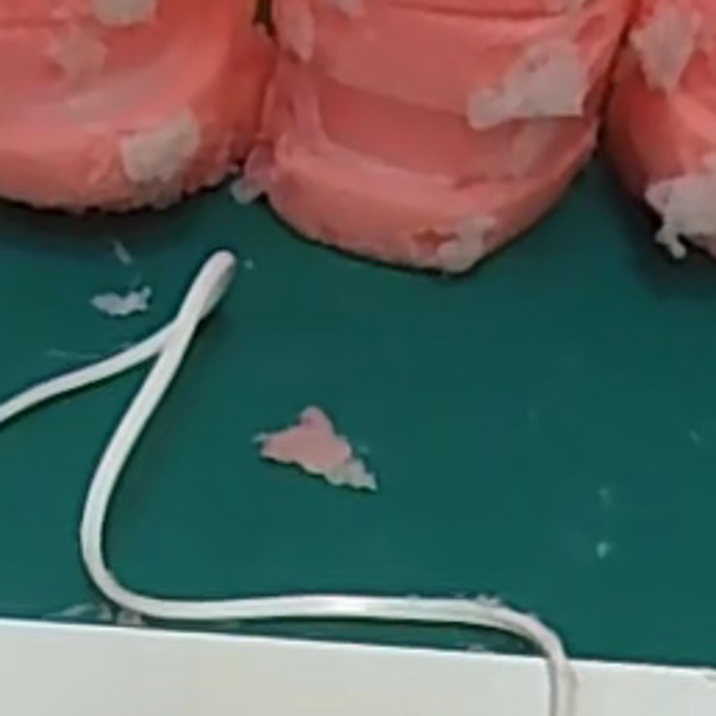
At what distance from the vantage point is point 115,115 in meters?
0.461

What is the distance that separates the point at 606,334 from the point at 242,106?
132 millimetres

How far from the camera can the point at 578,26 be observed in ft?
1.479

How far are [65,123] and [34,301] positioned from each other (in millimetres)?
55

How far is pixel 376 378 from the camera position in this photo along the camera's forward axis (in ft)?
1.536

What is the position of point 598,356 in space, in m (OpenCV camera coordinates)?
(0.069, 0.000, 0.484)

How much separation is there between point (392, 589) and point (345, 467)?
0.038 metres

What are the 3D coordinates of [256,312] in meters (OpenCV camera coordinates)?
(-0.030, -0.013, 0.479)

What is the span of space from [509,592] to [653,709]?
5.4 centimetres

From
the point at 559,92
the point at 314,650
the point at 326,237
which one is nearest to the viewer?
the point at 314,650

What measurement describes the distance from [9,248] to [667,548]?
21.3 centimetres

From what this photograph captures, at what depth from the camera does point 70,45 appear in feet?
1.456

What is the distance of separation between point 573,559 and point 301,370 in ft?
0.309

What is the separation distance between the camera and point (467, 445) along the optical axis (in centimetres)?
45.6

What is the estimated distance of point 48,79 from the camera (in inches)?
17.59

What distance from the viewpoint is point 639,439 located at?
0.463 metres

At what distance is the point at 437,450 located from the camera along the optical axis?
0.453m

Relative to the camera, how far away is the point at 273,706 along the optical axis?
1.290 feet

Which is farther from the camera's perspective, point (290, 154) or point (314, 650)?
point (290, 154)

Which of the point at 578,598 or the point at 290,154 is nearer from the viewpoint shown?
the point at 578,598

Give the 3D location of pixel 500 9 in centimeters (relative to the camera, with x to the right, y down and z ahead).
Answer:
(3.7, -9.0, 44.3)

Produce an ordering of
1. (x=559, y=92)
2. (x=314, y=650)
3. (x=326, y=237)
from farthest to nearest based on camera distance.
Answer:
1. (x=326, y=237)
2. (x=559, y=92)
3. (x=314, y=650)
